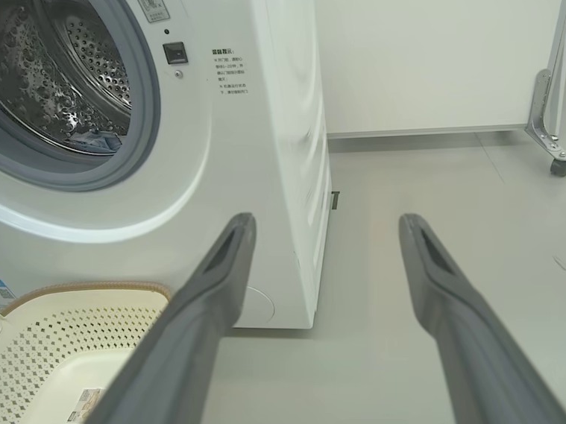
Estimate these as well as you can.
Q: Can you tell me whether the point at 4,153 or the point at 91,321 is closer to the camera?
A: point at 4,153
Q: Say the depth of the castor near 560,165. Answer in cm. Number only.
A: 89.2
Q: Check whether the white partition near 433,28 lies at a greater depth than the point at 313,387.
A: Yes
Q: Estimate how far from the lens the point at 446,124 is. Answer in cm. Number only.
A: 104.9
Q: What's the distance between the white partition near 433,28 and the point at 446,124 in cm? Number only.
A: 27.1
